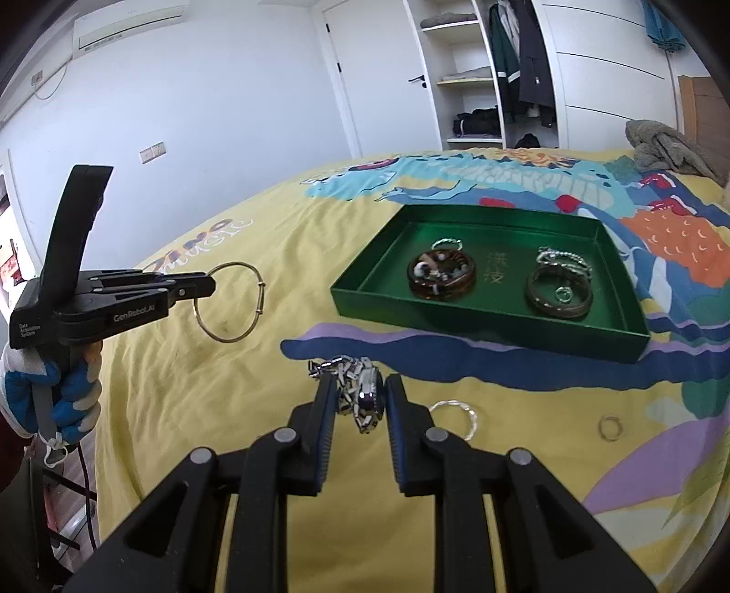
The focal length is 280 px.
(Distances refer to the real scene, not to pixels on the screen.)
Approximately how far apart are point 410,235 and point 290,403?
0.285m

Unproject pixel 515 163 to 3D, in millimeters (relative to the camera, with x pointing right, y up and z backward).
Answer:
(441, 411, -633)

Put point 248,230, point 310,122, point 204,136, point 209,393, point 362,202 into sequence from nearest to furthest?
point 209,393 < point 362,202 < point 248,230 < point 204,136 < point 310,122

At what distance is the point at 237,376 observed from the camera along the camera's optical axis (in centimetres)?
26.3

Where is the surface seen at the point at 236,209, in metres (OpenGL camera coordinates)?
(-0.461, 0.362, -0.916)

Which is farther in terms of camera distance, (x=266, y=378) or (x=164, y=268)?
(x=164, y=268)

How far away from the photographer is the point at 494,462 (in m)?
0.064

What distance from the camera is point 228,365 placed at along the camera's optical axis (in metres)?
0.279

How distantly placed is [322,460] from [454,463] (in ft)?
0.122

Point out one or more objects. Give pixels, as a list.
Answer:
- air conditioner (133, 22)

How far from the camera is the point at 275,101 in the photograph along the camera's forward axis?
5.500 ft

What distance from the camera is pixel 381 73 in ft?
5.623

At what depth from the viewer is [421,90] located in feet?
5.449

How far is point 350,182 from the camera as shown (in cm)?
74.3

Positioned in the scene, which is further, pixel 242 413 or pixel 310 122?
pixel 310 122

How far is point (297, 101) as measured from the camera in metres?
1.822

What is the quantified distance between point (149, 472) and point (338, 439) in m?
0.204

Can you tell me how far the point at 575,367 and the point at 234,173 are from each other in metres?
2.059
